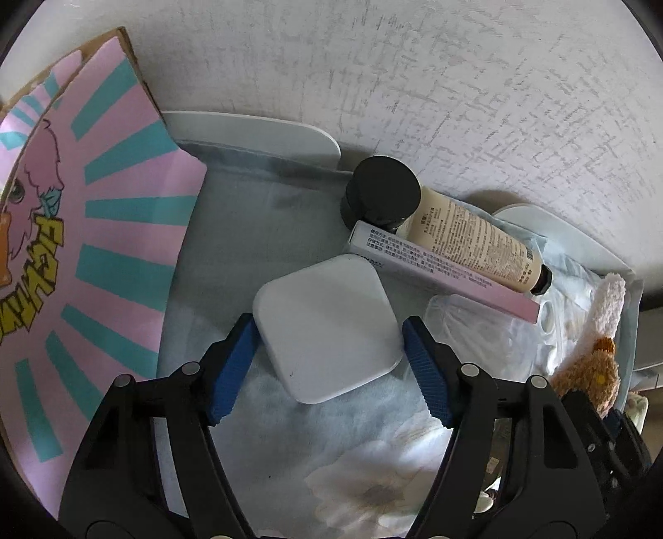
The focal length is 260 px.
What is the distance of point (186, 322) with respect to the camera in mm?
141

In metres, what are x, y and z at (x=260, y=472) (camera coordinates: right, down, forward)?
(-0.046, 0.135, 0.124)

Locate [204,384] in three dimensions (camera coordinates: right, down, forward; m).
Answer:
(-0.042, 0.039, 0.072)

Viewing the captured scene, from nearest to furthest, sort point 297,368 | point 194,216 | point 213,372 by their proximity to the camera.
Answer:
point 213,372 < point 297,368 < point 194,216

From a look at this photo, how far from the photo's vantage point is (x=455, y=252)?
0.133 meters

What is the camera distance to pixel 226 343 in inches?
3.71

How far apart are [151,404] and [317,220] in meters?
0.141

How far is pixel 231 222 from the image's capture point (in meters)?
0.161

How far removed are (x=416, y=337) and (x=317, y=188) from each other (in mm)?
119

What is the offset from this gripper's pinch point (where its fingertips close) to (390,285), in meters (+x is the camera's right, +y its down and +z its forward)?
(0.038, -0.025, 0.023)

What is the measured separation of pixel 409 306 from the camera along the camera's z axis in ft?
0.500

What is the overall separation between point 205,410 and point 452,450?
0.072 metres

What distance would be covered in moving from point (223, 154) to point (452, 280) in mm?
175

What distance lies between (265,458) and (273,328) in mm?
99

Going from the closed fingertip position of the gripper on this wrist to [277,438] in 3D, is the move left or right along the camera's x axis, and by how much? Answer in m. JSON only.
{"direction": "left", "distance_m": 0.032}

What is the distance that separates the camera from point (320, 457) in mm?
129

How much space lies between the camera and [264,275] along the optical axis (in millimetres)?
155

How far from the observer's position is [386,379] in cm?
14.3

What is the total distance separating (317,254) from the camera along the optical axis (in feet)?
0.531

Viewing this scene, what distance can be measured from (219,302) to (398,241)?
0.112 m

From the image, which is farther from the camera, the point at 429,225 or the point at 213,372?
the point at 429,225

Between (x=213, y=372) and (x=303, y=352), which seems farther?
(x=303, y=352)

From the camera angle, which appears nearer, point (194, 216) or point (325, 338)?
point (325, 338)

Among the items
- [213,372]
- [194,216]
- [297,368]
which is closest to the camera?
[213,372]

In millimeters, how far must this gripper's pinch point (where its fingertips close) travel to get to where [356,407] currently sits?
53

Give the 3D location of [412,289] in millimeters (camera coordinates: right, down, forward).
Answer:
(52, 12, 153)

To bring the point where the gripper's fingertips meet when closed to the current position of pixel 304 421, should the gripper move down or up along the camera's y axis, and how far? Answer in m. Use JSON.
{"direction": "down", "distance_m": 0.058}
